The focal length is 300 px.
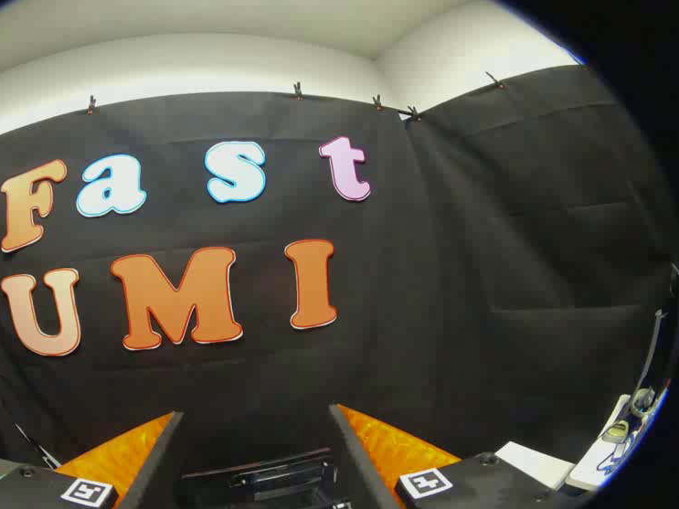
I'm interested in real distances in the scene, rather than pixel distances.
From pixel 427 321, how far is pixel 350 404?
0.47 m

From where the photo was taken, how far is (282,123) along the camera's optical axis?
1.00 m

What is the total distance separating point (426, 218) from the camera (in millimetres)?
1196

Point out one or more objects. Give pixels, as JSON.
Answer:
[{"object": "white ledge", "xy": [602, 452]}]

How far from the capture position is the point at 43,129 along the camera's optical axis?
1.990 feet

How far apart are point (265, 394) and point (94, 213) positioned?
2.905 ft

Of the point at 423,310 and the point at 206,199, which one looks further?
the point at 423,310

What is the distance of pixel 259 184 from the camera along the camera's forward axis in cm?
92.8

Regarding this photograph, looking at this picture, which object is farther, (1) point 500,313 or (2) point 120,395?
(1) point 500,313

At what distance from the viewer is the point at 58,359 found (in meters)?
0.59

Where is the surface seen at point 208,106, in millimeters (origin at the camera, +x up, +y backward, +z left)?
(643, -895, 415)

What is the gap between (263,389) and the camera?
85.7 centimetres

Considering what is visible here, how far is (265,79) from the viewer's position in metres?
1.04

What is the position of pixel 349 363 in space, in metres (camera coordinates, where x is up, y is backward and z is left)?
(-0.429, -0.990, -0.051)

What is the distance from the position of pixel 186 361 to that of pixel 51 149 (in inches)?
39.99

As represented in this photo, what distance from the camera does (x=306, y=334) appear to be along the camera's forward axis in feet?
3.07

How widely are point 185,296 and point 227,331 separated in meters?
0.18
